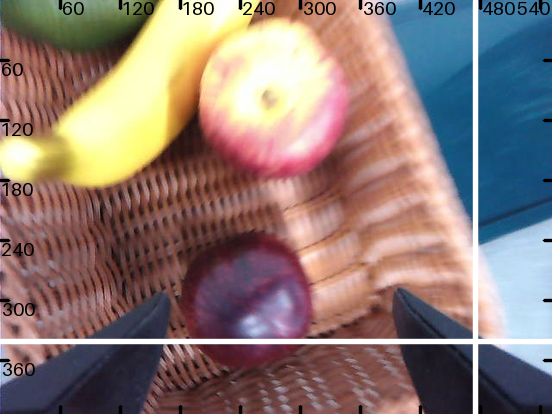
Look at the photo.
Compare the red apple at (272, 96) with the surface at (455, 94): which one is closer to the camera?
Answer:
The red apple at (272, 96)
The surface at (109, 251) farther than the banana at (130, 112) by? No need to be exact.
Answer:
Around 38 mm
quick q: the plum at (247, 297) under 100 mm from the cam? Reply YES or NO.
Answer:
NO
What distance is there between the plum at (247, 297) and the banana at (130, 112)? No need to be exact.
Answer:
Around 93 mm
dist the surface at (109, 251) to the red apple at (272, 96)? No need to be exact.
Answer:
Around 119 mm
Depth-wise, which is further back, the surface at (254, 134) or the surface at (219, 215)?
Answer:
The surface at (219, 215)
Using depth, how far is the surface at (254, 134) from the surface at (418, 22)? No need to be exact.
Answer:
Around 162 mm
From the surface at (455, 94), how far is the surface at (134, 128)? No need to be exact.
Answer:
Around 197 mm
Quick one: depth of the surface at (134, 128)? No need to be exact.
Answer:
Around 168 mm
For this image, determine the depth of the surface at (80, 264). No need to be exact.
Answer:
Around 185 mm
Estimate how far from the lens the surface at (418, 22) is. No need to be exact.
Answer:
Around 255 mm
